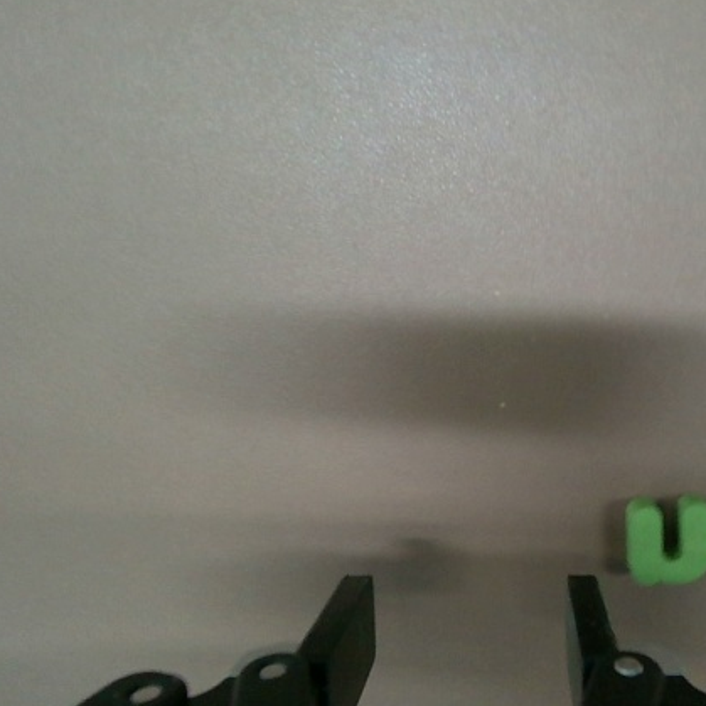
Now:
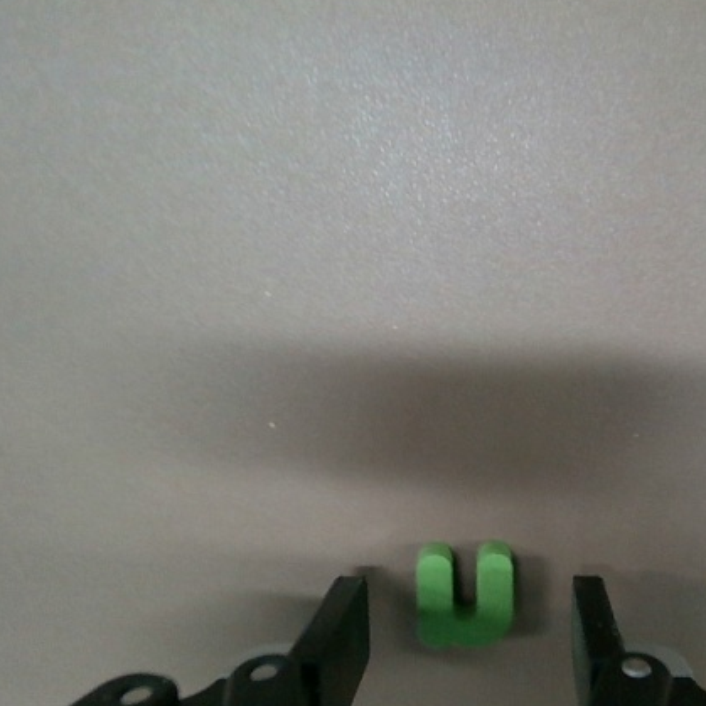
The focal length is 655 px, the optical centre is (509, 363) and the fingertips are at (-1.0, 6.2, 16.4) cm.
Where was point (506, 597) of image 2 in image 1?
out of view
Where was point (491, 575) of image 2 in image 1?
[696, 523]
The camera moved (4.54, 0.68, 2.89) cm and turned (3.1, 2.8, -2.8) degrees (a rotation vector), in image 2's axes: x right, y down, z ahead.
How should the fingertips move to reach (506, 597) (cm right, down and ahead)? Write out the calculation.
Same point in image 1: out of view, so can't triangulate
Estimated depth ~ 15.7 cm
Right of the camera = (x - centre x) * depth / focal length = (506 - 509) * 15.7 / 655 = -0.1 cm
Down from the camera = (y - centre y) * depth / focal length = (597 - 363) * 15.7 / 655 = 5.6 cm
Offset = (right, down, depth) - fingertips = (-0.1, 5.6, 15.7) - (-1.0, 6.2, 16.4) = (0.9, -0.6, -0.7) cm
Is that point where the fingertips would close? yes
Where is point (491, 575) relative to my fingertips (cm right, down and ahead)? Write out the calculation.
Same point in image 1: (696, 523)
Lens distortion: small
Corrected for the turn = (696, 523) rotated by (-3.1, -2.8, 2.8) degrees = (656, 567)
Shift in x = 656 - 491 = 165 px
Pixels from centre = 656 - 509 = 147 px
Depth = (focal length * move right - pixels from centre * move ahead) / shift = (655 * 4.54 - 147 * 2.89) / 165 = (2973.7 - 424.83) / 165 = 2548.87 / 165 = 15.4 cm
Right of the camera = (x - centre x) * depth / focal length = (491 - 509) * 15.4 / 655 = -0.4 cm
Down from the camera = (y - centre y) * depth / focal length = (575 - 363) * 15.4 / 655 = 5.0 cm
Offset = (right, down, depth) - fingertips = (-0.4, 5.0, 15.4) - (-1.0, 6.2, 16.4) = (0.6, -1.2, -1.0) cm
Is that point where the fingertips would close? maybe
